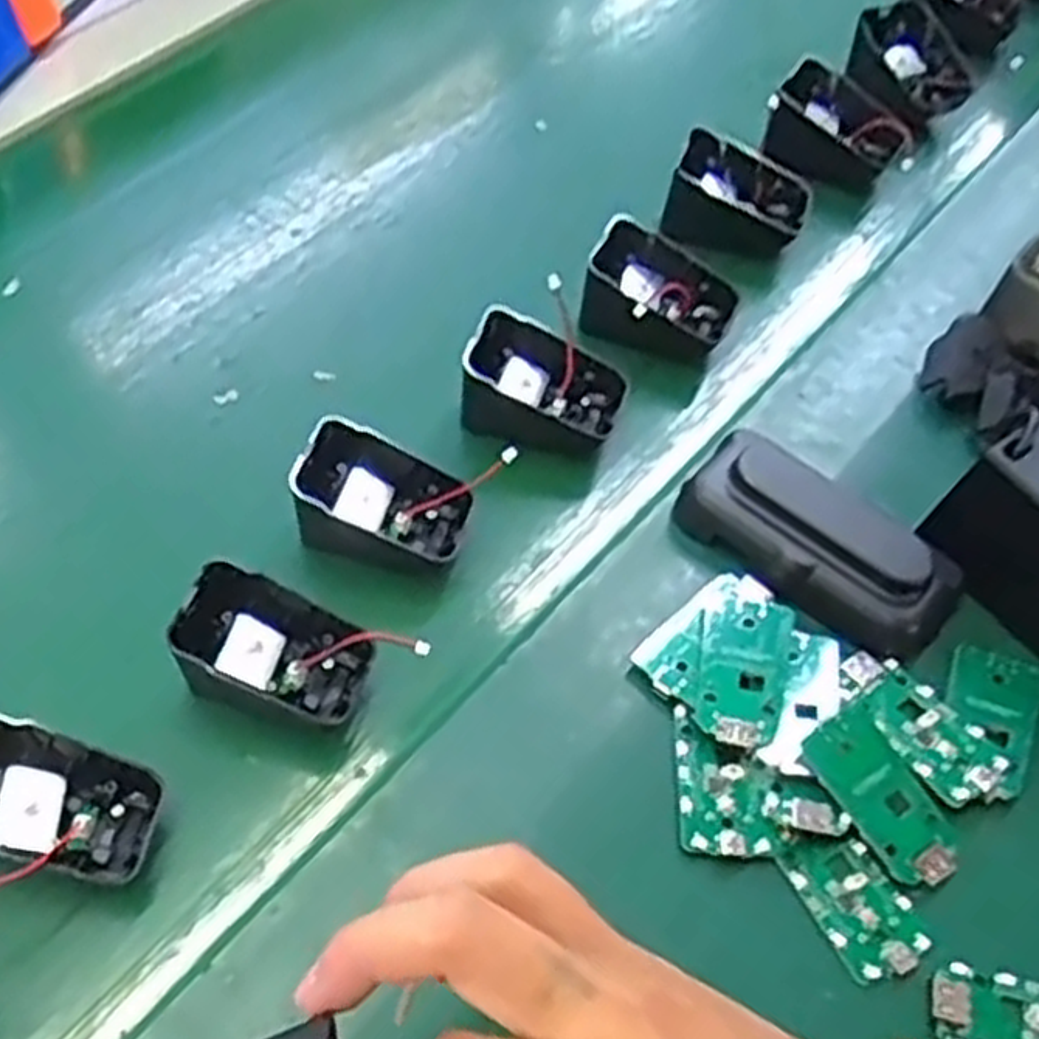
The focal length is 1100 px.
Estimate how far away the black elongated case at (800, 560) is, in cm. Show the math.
Endpoints: (698, 469), (941, 629)
Physical size ≈ 11.3 cm
Size in the image = sqrt((941 - 698)^2 + (629 - 469)^2) = 291 px
Distance = focal length * physical size / size in the image = 1100 * 11.3 / 291 = 42.7 cm
